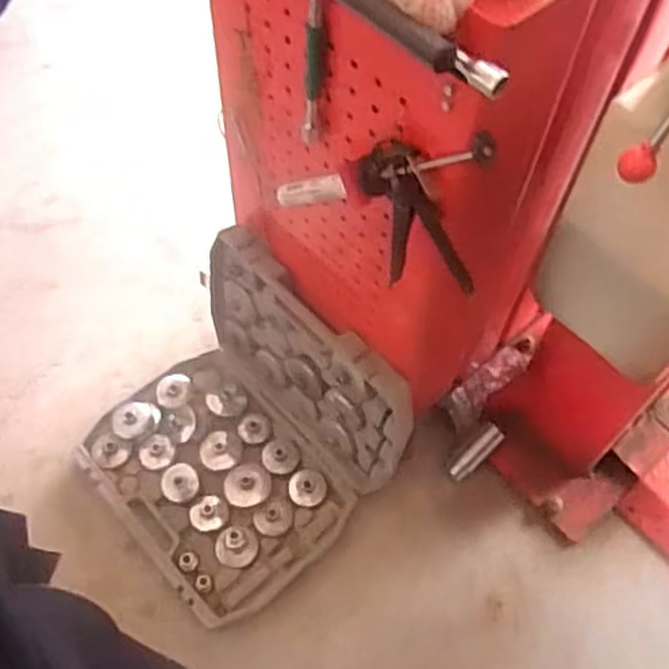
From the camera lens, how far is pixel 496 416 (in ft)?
4.927

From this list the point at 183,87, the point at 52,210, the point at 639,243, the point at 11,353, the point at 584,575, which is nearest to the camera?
the point at 639,243

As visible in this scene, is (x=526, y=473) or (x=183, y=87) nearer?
(x=526, y=473)

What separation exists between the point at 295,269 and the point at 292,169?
223 millimetres

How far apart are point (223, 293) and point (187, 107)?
0.925 m

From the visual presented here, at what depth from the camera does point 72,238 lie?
1.787 m

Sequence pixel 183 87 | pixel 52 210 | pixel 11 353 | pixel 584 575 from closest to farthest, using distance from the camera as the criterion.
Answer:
pixel 584 575 → pixel 11 353 → pixel 52 210 → pixel 183 87

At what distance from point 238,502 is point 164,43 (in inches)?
54.56

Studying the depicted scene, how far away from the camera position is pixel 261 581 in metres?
1.396

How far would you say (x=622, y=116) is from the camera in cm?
68.2

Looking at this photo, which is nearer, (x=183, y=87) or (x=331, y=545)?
(x=331, y=545)

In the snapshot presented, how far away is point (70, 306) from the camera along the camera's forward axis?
1.680m

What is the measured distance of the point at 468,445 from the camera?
1487 mm

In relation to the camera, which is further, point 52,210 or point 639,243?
point 52,210

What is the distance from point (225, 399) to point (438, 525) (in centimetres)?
49.3

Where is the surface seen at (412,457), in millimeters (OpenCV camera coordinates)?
(156, 245, 1519)

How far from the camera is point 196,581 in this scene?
138.1 centimetres

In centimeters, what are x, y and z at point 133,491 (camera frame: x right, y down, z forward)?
(-38.7, 30.2, 145.7)

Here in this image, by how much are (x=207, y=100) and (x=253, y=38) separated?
1.242m

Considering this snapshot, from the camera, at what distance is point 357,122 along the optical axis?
891 mm

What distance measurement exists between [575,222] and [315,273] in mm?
518

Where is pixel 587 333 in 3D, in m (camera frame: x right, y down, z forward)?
(0.297, -0.002, 0.897)

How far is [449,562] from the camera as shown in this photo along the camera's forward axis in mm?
1426
